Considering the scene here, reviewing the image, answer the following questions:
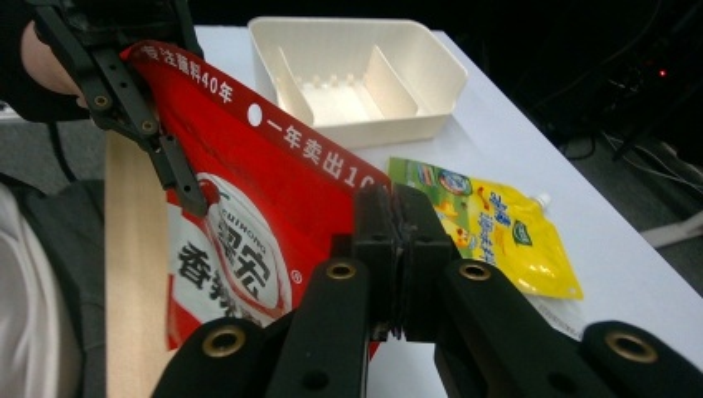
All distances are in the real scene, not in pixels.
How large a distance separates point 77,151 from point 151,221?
3.346 ft

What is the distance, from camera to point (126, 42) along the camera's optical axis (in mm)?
179

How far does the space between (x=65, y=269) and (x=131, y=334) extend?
0.317ft

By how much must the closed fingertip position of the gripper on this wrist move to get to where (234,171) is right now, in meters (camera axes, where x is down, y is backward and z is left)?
(-0.018, -0.042, 0.059)

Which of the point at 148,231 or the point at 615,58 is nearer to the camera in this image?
the point at 148,231

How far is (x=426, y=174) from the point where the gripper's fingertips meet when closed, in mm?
300

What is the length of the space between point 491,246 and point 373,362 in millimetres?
167

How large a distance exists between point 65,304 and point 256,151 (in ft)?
0.893

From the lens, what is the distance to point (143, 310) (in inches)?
11.43

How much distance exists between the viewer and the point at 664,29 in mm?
1569

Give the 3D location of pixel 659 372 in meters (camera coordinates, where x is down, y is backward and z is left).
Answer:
(0.023, -0.048, -0.041)

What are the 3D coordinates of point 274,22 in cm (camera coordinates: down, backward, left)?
(-19.7, -40.2, 8.6)

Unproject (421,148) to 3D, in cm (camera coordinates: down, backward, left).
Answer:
(-6.4, -46.1, -9.1)

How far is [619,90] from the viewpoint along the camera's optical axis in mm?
1594

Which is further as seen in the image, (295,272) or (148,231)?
(148,231)

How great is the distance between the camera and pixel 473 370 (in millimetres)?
61

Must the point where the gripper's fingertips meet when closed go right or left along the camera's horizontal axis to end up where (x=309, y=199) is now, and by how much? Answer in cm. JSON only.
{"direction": "left", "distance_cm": 2.3}

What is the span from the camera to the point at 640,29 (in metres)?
1.176

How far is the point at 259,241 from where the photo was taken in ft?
0.495

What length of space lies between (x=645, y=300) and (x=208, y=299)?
17.08 inches

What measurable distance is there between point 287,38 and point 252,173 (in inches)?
13.22

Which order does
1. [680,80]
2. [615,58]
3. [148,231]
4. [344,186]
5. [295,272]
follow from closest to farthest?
[344,186]
[295,272]
[148,231]
[615,58]
[680,80]

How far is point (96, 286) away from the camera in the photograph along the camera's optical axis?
30.3 cm

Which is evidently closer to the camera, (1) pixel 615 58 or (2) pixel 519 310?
(2) pixel 519 310

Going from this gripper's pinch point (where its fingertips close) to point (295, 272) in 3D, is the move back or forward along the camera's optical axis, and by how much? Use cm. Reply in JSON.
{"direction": "forward", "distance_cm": 2.9}

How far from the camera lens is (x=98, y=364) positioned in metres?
0.271

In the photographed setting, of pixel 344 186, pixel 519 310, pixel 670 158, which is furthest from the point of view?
pixel 670 158
